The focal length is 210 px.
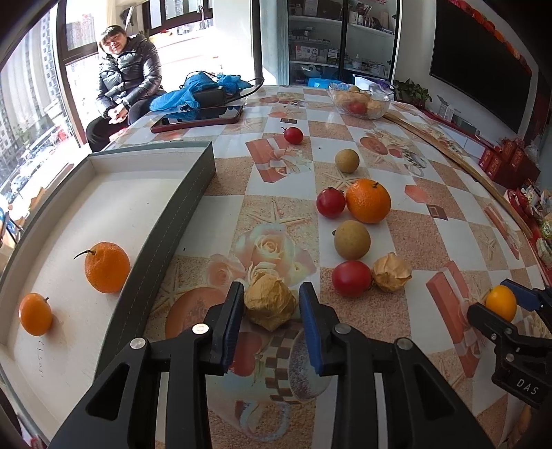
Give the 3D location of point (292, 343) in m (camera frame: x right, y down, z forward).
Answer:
(0.012, 0.060, 0.108)

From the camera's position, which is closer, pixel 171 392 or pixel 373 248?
pixel 171 392

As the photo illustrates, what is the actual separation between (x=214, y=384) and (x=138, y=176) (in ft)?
0.75

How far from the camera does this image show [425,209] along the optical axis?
0.18 m

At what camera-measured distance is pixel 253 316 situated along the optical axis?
0.11 m

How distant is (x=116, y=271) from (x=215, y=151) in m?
0.18

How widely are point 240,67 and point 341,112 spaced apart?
1.22 metres

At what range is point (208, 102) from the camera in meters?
0.34

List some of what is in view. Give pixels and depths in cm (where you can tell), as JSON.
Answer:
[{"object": "phone", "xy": [198, 119], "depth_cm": 29.9}, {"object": "grey tray", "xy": [193, 193], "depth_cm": 16.6}, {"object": "papery husked fruit", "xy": [271, 306], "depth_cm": 10.2}, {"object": "person", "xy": [126, 76]}]

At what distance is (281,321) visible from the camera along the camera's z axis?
10.7cm

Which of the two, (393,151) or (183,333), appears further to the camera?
(393,151)

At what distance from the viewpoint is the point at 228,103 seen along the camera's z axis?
14.57 inches

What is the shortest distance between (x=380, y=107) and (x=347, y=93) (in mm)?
64

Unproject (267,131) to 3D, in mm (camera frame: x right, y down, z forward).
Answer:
(-4, -144, 268)

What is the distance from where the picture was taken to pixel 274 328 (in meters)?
0.11

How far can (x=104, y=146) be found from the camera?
37.71 inches

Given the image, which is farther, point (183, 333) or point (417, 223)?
point (417, 223)

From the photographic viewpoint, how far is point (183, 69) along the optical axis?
102.5 centimetres
